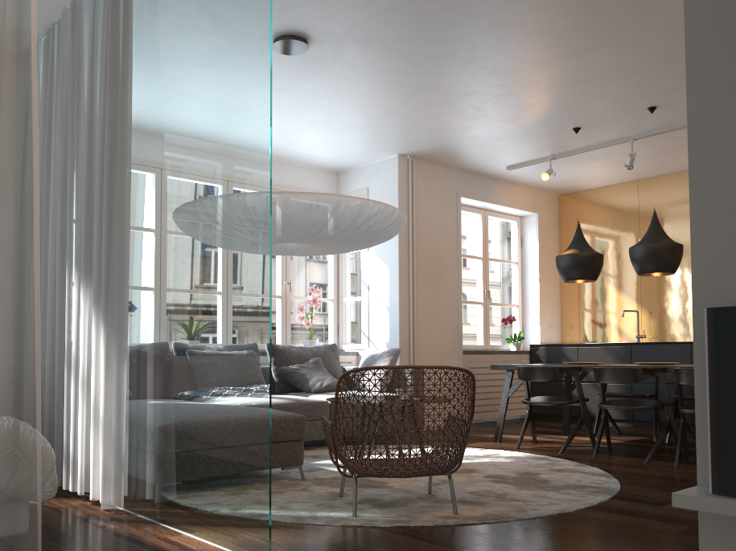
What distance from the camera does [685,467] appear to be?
15.5 feet

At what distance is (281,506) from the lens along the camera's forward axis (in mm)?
3489

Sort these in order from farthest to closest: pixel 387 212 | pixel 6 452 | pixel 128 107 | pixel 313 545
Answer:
pixel 387 212 → pixel 128 107 → pixel 313 545 → pixel 6 452

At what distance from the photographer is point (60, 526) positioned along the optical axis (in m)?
3.12

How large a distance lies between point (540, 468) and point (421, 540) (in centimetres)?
202

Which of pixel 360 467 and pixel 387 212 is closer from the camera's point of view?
pixel 360 467

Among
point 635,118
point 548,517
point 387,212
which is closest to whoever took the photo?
point 548,517

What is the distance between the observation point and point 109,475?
10.6 feet

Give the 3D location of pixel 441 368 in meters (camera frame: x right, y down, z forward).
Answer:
(0.34, 0.43, 3.24)

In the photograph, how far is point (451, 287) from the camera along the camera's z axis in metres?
7.63

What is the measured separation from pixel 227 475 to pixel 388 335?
14.6ft

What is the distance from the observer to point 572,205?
8.98 meters

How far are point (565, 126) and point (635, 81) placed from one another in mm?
1058

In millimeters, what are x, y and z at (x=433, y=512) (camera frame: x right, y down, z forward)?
(313, 1137, 3356)

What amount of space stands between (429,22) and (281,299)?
3590 millimetres

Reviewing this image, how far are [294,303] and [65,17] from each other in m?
51.8

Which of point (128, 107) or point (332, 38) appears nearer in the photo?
point (128, 107)

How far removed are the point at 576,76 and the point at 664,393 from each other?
238 centimetres

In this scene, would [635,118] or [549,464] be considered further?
[635,118]

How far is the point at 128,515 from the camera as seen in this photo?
3.34 m

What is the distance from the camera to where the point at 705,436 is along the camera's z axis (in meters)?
0.45

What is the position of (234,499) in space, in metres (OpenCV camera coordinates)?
(-0.52, 0.88, 2.72)

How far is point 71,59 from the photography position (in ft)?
13.3
